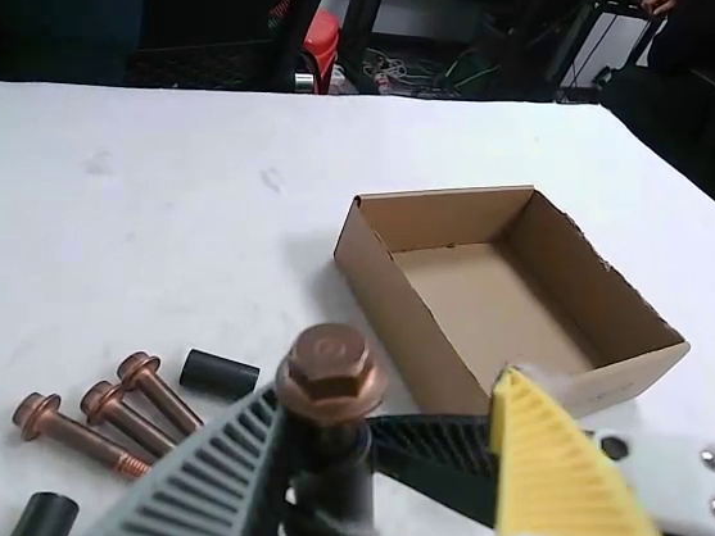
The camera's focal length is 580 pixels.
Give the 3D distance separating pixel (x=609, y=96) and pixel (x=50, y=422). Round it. 179 cm
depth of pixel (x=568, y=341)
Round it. 45 cm
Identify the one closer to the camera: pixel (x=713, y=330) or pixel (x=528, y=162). Pixel (x=713, y=330)
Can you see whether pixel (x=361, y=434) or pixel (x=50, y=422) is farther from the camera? Pixel (x=50, y=422)
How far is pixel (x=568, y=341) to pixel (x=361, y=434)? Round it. 37 cm
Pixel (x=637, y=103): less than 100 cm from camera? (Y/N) N
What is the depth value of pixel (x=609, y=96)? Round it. 172 cm
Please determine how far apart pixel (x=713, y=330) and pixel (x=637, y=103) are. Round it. 133 cm
